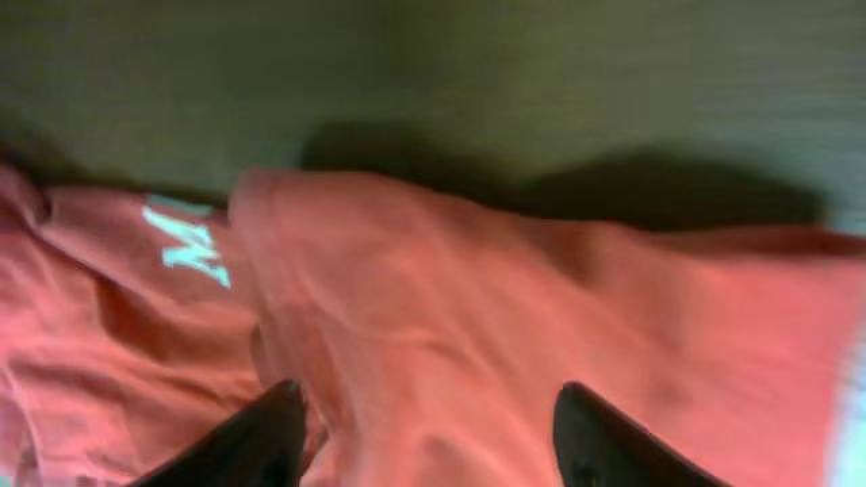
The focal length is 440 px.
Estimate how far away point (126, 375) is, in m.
0.242
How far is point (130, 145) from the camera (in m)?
0.210
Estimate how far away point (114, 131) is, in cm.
21.1
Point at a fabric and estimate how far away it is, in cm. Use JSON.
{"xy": [701, 365], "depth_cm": 13.9}
